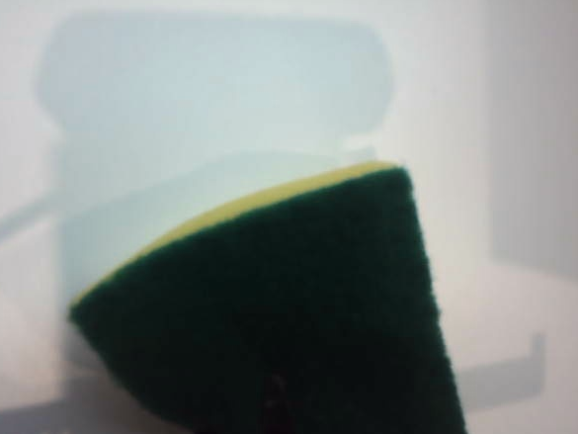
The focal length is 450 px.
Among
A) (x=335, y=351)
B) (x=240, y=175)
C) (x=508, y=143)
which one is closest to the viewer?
(x=335, y=351)

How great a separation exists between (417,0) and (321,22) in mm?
29

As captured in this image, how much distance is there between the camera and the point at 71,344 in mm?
98

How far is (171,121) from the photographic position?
103mm

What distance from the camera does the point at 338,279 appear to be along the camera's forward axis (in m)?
0.08

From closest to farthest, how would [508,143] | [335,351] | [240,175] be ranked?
[335,351] < [240,175] < [508,143]

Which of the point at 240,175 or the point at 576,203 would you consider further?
the point at 576,203

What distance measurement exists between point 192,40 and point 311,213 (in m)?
0.05

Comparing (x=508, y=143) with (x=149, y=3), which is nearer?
(x=149, y=3)

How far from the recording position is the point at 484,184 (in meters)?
0.13

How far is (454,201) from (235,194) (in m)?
0.06

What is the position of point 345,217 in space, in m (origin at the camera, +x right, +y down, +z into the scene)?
(0.010, 0.000, 0.082)

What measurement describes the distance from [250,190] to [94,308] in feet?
0.15

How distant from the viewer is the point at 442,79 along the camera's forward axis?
4.86 inches

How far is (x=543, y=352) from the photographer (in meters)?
0.14

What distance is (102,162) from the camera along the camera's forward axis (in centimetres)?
9.9

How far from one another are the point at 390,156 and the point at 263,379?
0.07 metres

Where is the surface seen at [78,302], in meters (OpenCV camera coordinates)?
(-0.045, 0.018, 0.096)

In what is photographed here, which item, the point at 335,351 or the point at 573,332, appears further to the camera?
the point at 573,332

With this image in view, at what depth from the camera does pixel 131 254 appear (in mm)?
101

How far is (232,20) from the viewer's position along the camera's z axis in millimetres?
106

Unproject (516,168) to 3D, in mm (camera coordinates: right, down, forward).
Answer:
(67, -14, 132)

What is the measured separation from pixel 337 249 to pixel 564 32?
0.367 ft
